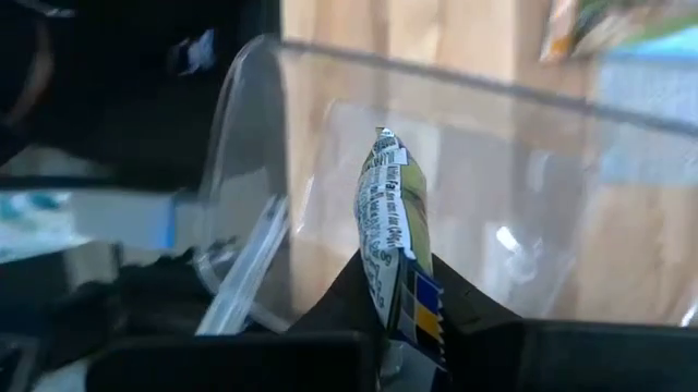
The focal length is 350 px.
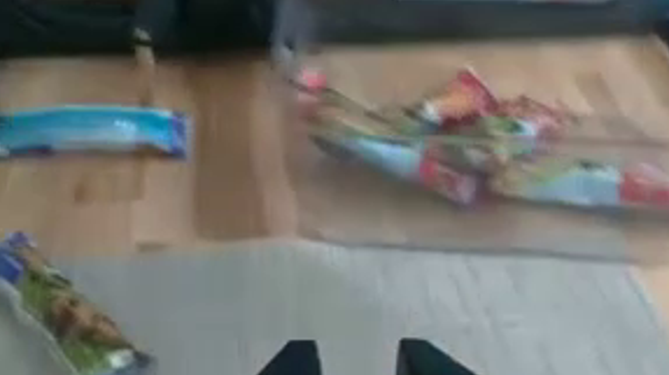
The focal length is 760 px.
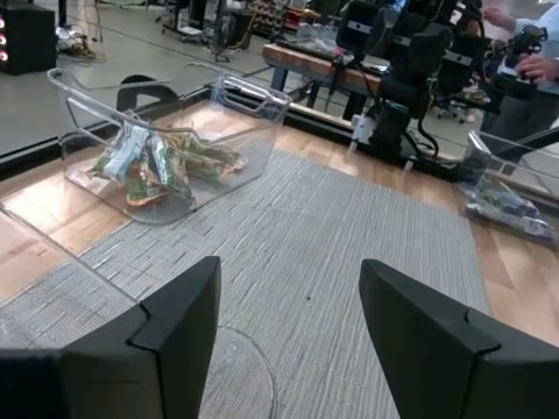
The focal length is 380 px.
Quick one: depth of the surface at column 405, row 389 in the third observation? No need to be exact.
0.08 m
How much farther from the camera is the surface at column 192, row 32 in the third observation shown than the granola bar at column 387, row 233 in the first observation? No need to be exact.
4.03 m
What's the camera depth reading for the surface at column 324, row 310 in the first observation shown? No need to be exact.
0.06 m
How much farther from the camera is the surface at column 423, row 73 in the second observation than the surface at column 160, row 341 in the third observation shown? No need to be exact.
0.53 m
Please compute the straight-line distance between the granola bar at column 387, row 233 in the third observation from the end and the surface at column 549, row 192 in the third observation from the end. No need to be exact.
0.20 m
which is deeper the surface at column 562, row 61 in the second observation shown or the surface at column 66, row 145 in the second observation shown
The surface at column 562, row 61 in the second observation shown
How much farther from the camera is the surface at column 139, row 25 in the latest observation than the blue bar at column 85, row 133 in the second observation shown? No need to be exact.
3.97 m
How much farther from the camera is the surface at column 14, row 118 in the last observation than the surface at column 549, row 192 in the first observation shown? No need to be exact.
2.12 m
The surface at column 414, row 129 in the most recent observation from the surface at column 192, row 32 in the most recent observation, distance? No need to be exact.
3.98 m
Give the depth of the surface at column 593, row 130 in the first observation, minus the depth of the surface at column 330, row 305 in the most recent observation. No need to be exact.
-0.11 m
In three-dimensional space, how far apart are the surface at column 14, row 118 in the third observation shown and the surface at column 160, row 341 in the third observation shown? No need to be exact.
2.92 m
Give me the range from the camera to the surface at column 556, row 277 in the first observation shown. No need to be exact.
0.24 m
